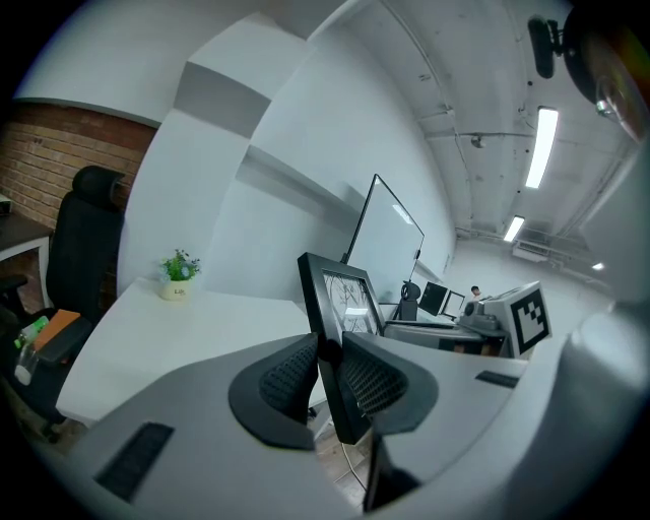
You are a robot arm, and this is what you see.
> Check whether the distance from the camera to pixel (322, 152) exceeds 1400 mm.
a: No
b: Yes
a
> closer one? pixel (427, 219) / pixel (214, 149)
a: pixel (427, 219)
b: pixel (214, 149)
b
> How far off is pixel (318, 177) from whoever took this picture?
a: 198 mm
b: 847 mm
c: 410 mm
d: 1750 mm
b
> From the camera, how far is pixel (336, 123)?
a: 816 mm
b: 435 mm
a
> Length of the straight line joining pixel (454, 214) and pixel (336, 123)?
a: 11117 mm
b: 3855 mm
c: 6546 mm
b
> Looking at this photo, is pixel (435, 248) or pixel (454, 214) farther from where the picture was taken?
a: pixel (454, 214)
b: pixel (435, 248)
a
